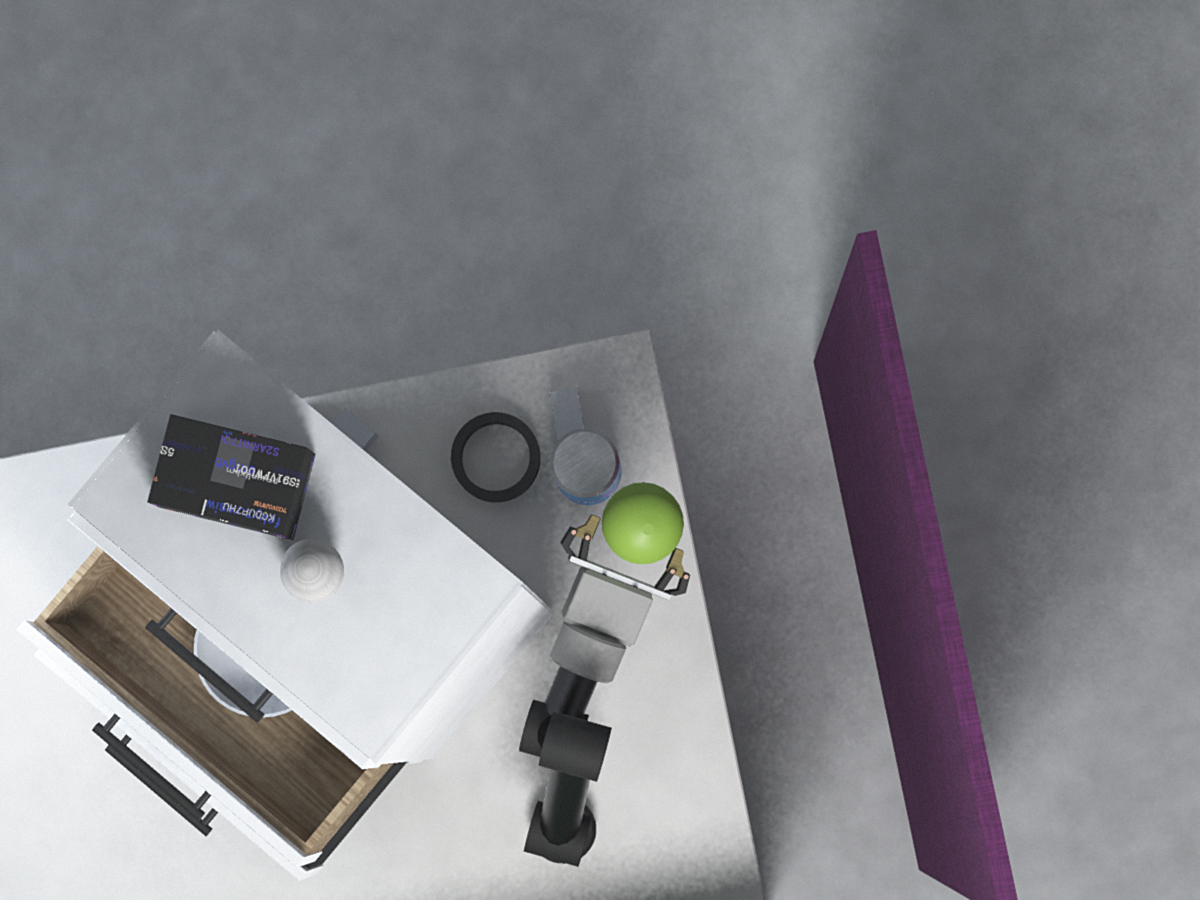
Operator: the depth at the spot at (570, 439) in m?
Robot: 2.92 m
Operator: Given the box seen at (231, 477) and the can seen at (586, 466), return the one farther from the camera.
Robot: The can
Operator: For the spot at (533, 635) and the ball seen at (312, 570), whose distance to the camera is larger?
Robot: The spot at (533, 635)
